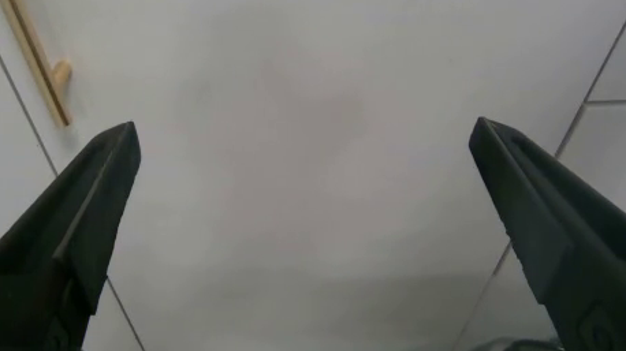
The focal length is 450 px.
* **larger camera distance pixel x=361, y=157 or pixel x=401, y=284:** pixel x=401, y=284
* **camera range to pixel x=92, y=27:** 22.2cm
* **pixel x=328, y=297 observed depth:** 45.8cm
* **farther item, pixel x=257, y=325 vs pixel x=405, y=127:** pixel x=257, y=325
* **straight-line distance pixel x=257, y=325 to pixel x=92, y=27:** 36.5cm
* **straight-line distance pixel x=401, y=284 to pixel x=328, y=297:** 7.3cm
* **estimated depth of pixel x=360, y=306:** 48.3cm
